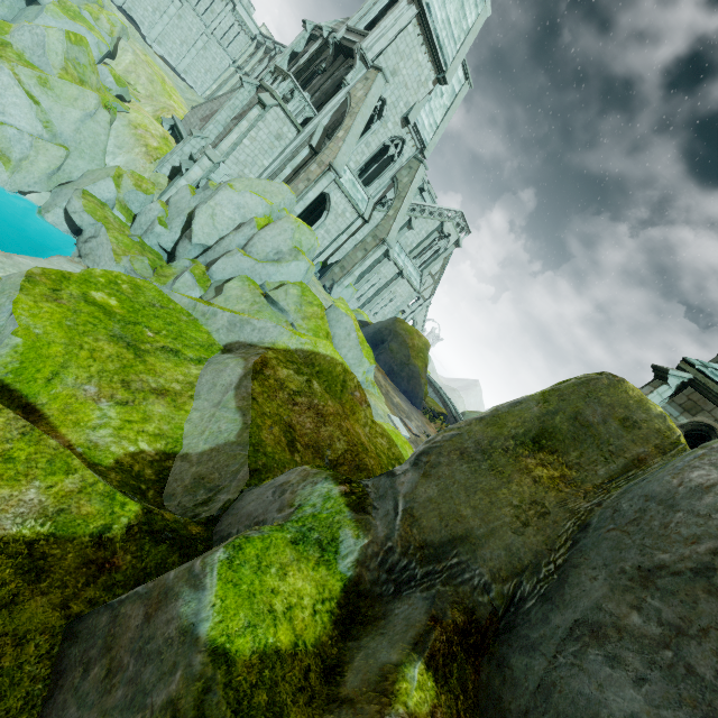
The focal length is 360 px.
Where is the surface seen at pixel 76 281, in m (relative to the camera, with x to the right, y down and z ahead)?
(-3.02, -0.83, 3.84)

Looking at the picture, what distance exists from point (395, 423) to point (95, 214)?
18.1m

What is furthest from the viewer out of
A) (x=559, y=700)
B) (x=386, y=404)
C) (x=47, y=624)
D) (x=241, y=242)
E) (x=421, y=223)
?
(x=421, y=223)

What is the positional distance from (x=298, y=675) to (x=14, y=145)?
88.0 feet

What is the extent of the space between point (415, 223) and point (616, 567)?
3473cm

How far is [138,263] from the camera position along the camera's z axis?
56.7 ft

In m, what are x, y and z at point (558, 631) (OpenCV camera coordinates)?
(0.81, 1.10, 1.46)

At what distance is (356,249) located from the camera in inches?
1067

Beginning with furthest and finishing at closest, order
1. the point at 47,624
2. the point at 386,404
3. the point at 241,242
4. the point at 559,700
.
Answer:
the point at 241,242 > the point at 386,404 > the point at 47,624 > the point at 559,700

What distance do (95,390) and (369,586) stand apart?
2.82 metres

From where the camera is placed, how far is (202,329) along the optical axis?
4.93 meters

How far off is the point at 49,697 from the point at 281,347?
12.5 ft

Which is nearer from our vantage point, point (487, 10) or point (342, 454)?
point (342, 454)

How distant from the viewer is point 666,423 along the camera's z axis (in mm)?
2266

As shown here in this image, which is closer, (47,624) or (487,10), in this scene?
(47,624)

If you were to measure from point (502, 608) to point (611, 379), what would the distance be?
172cm

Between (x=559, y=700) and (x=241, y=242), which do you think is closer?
(x=559, y=700)

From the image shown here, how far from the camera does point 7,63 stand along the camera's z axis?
56.0 feet

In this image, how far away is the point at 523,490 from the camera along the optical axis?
1.94 m

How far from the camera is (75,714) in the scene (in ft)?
3.97

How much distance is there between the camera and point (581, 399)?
2400 millimetres

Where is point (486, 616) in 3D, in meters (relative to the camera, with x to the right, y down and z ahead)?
(0.57, 1.16, 1.62)

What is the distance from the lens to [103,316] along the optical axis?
12.3ft
